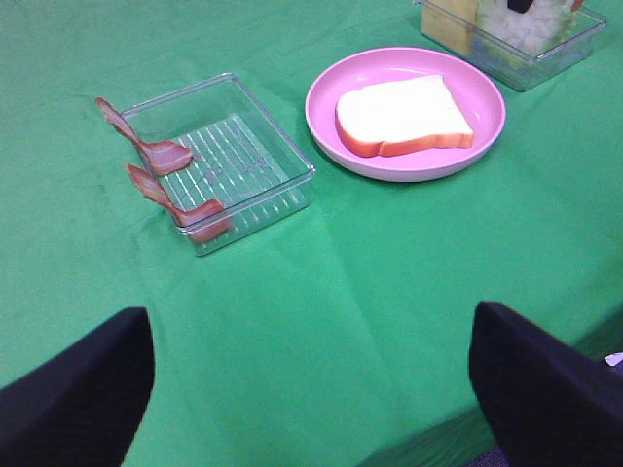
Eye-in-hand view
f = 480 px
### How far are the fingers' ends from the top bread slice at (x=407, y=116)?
0.420 metres

